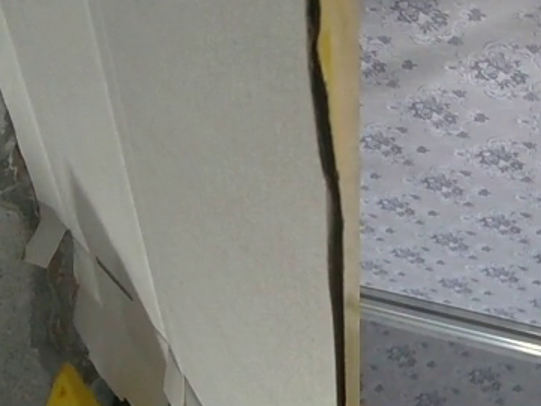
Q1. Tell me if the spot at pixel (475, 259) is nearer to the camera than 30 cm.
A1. No.

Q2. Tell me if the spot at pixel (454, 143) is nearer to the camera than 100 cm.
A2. Yes.

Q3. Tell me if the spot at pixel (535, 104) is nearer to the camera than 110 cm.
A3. Yes.

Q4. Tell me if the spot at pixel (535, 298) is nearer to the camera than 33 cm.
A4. No.

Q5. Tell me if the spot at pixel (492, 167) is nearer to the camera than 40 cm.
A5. No.

